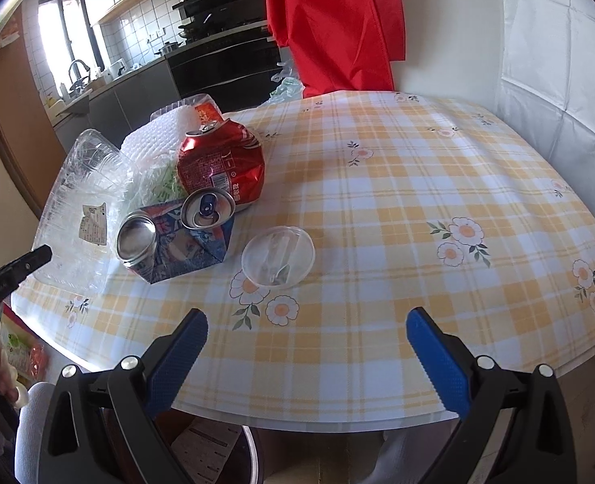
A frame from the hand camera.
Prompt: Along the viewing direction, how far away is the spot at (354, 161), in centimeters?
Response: Around 30.7 centimeters.

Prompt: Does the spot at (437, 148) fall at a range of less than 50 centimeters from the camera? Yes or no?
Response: yes

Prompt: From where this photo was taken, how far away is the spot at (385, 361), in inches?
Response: It's 5.9 inches away.

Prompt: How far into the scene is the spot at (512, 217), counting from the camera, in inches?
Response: 7.9 inches, roughly.

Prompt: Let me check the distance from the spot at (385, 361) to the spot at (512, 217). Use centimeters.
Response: Somewhere around 21.8 centimeters.

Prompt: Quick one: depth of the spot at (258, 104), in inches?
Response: Looks like 70.4 inches.

